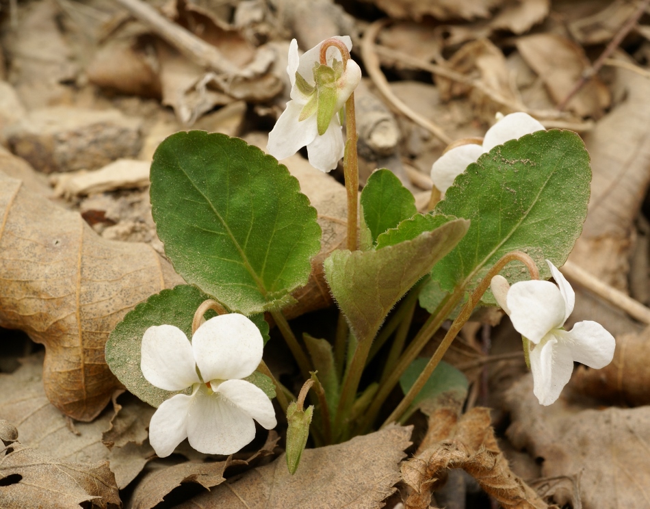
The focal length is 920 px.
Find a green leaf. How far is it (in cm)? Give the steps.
Position in the image: (232, 219)
Edges: (167, 139), (291, 300)
Size in the image = sqrt((291 - 167)^2 + (300 - 139)^2) = 203 px
Actual size ≈ 3.2 cm
Distance from the camera = focal length * actual size / size in the image = 920 * 3.2 / 203 = 14.5 cm
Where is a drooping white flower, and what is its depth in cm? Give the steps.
Position in the image: (209, 384)
Edges: (203, 324), (210, 453)
Size in the image = sqrt((210 - 203)^2 + (453 - 324)^2) = 129 px
Actual size ≈ 1.7 cm
Distance from the camera = focal length * actual size / size in the image = 920 * 1.7 / 129 = 12.1 cm
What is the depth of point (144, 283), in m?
0.159
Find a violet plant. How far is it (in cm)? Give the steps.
Position in the image: (365, 280)
Edges: (112, 334), (588, 201)
Size in the image = sqrt((588 - 112)^2 + (334 - 201)^2) = 494 px
Actual size ≈ 7.7 cm
Distance from the camera = focal length * actual size / size in the image = 920 * 7.7 / 494 = 14.3 cm
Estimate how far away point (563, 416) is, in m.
0.178
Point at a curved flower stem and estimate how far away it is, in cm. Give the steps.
Position in the image: (350, 148)
Edges: (336, 39), (354, 250)
Size in the image = sqrt((354 - 336)^2 + (250 - 39)^2) = 212 px
Actual size ≈ 3.3 cm
Distance from the camera = focal length * actual size / size in the image = 920 * 3.3 / 212 = 14.3 cm
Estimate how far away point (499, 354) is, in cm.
19.0
